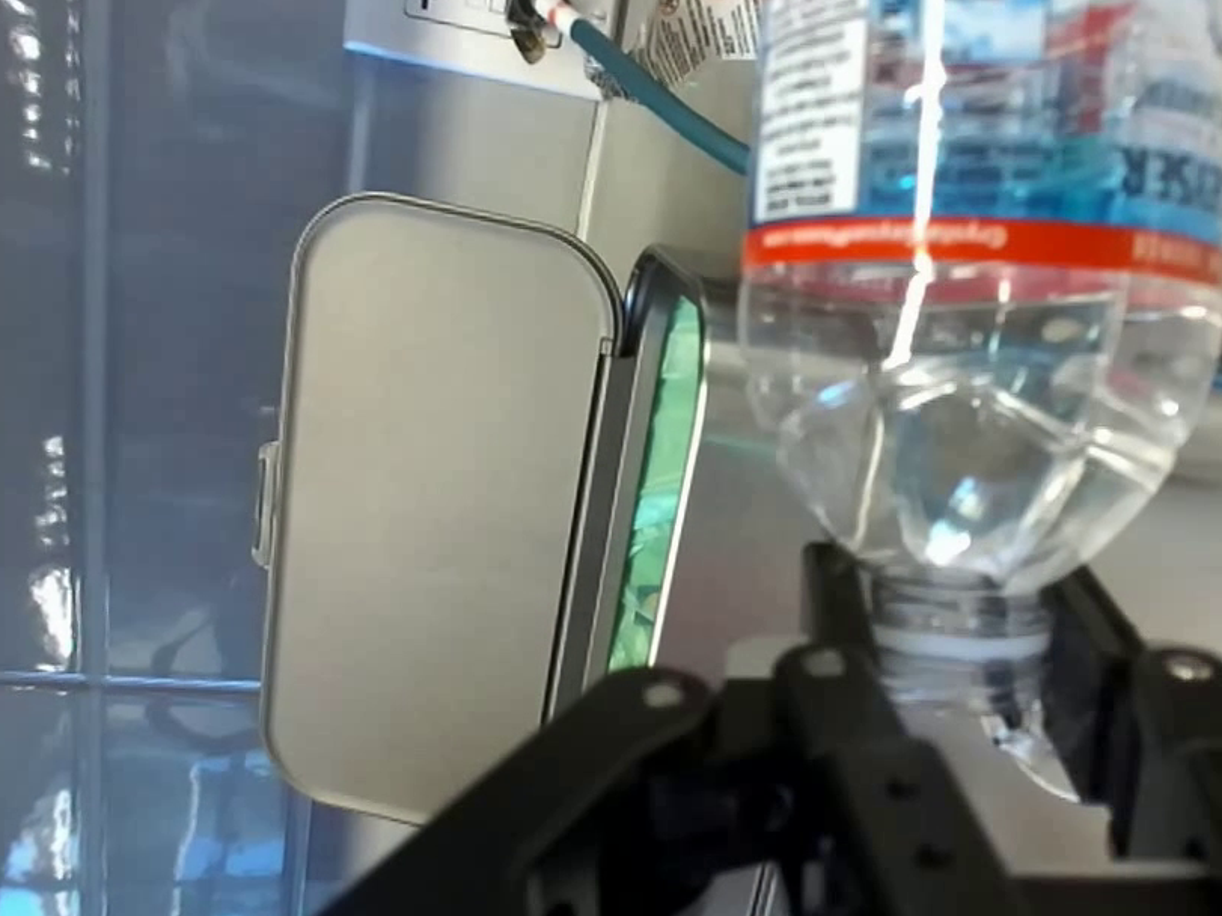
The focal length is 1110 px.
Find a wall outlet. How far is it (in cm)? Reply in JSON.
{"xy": [416, 27], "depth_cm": 46.3}
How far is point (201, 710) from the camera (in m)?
0.574
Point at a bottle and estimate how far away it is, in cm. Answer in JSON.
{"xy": [999, 140], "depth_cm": 13.2}
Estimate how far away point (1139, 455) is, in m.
0.148
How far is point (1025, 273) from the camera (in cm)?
13.6
